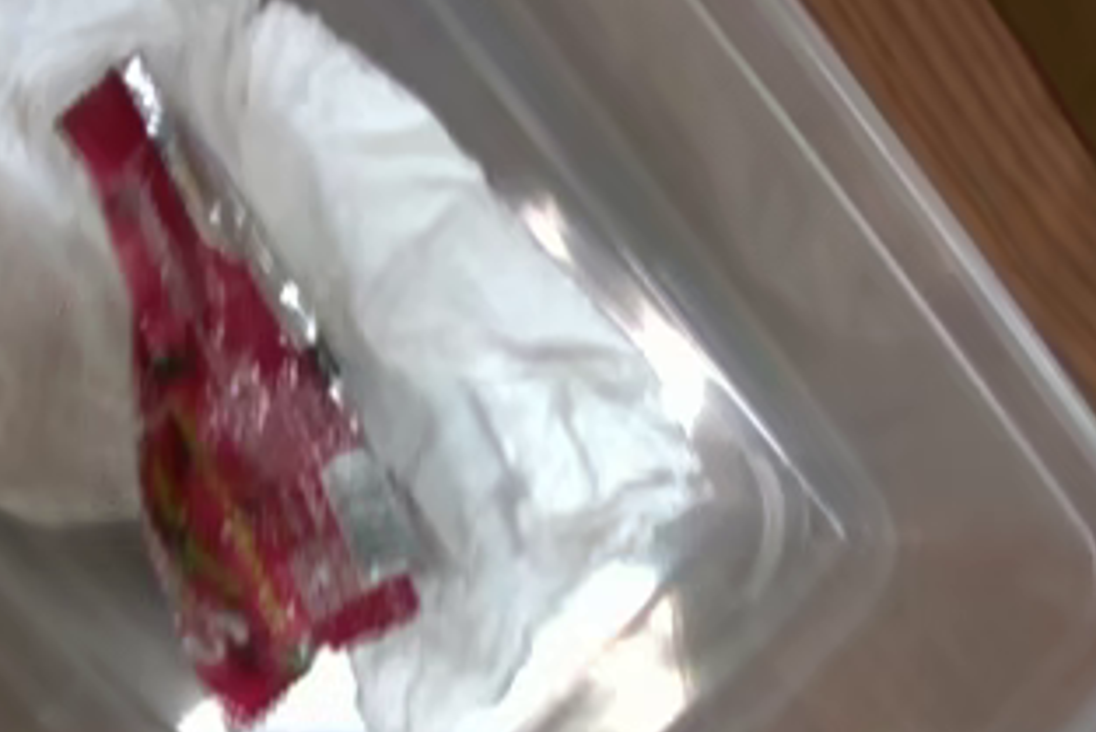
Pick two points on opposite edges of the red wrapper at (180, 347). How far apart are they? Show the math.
Actual size ≈ 12.3 cm
Opposite edges: (64, 115), (329, 645)
Apparent size = √((329 - 64)² + (645 - 115)²) = 593 px
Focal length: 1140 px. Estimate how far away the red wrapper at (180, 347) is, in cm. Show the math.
Depth = focal length × actual size / apparent size = 1140 × 12.3 / 593 = 23.6 cm
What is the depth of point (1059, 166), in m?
0.32
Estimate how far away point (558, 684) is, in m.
0.29
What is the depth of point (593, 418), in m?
0.27
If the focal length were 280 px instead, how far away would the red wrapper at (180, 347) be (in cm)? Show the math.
Depth = focal length × actual size / apparent size = 280 × 12.3 / 593 = 5.8 cm
